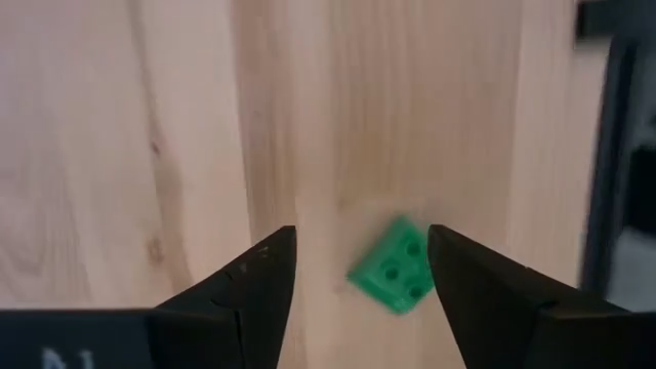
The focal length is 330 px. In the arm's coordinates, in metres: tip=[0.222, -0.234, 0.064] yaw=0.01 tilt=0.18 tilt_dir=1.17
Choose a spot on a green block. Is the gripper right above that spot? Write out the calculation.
Green block: pixel (391, 275)
Where the gripper would land: (339, 198)
Gap right in the picture ≈ 0.025 m
Gap up in the picture ≈ -0.036 m
Picture right, in the arm's axes = (cos(yaw), sin(yaw)) = (cos(0.01), sin(0.01)) = (1.000, 0.010)
Picture up, in the arm's axes = (-sin(yaw), cos(yaw)) = (-0.010, 1.000)
Move = gap right · picture right + gap up · picture up = 0.025 · (1.000, 0.010) + (-0.036) · (-0.010, 1.000) = (0.025, -0.036) m
New position = tip + move = (0.222, -0.234) + (0.025, -0.036) = (0.247, -0.270) m
Distance to move = √(0.025² + (-0.036)²) = 0.044 m
Lined up (within 0.02 m)? 0.044 ≥ 0.02, so no
